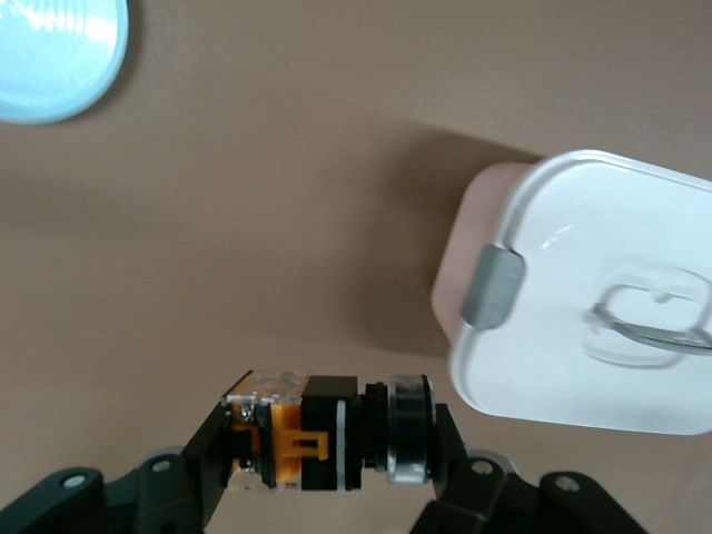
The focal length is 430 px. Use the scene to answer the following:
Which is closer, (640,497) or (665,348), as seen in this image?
(665,348)

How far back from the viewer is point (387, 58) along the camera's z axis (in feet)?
1.332

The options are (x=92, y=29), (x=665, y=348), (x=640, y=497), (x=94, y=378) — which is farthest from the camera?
(x=640, y=497)

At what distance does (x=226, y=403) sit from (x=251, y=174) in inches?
12.57

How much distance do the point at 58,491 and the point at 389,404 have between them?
0.293 feet

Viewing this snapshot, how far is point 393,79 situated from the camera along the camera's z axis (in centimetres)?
41.3

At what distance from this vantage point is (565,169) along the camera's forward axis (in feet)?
1.013

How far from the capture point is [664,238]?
0.347 metres

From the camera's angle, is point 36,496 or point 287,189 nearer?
point 36,496

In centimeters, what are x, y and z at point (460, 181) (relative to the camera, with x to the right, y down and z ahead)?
(10.7, -9.6, 46.0)

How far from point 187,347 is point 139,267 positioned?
0.334ft

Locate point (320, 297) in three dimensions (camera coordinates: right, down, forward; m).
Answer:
(-0.043, 0.029, 0.480)

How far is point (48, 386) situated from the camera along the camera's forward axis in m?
0.462

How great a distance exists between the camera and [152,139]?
15.60 inches

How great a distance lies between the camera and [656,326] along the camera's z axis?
38.0cm

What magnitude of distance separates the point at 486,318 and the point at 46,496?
29.6 centimetres

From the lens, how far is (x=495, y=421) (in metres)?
0.591
